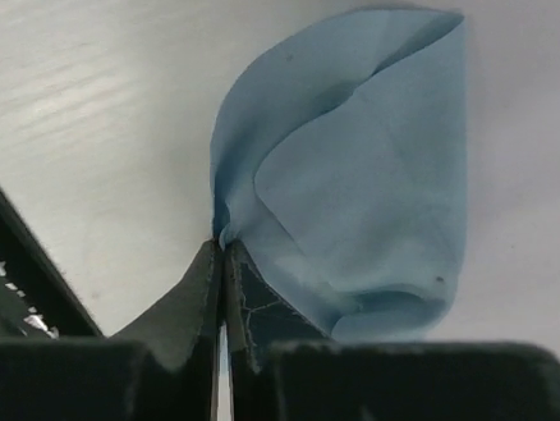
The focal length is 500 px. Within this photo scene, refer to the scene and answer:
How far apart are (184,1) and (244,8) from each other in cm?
1.4

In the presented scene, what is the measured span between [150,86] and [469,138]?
0.084m

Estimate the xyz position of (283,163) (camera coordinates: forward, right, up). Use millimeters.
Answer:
(135, 1, 13)

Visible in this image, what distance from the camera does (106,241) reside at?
146mm

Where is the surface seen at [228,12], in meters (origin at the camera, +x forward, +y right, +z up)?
(0.111, -0.012, 0.045)

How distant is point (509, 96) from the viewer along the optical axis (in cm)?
13.0

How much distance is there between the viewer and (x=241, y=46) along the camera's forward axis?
11.6cm

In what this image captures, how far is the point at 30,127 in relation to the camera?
0.122 m

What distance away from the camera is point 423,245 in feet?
0.498

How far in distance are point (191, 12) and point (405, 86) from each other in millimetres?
55

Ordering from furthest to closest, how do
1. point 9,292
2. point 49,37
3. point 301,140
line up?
point 9,292 > point 301,140 > point 49,37

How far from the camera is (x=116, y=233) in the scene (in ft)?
0.473

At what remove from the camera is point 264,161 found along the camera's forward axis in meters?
0.134

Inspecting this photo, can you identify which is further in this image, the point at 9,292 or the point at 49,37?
the point at 9,292

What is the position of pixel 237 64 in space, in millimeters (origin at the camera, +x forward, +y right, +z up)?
(118, -10, 35)

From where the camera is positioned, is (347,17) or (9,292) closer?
(347,17)

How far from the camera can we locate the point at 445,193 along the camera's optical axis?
0.142 metres

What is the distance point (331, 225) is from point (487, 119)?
0.162 ft

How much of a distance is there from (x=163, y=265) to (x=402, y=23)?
0.312 feet

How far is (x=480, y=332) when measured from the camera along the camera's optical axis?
0.181 metres

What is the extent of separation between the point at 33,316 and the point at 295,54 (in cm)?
11.8

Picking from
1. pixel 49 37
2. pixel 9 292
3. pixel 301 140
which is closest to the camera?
pixel 49 37

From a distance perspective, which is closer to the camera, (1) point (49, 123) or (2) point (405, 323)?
(1) point (49, 123)
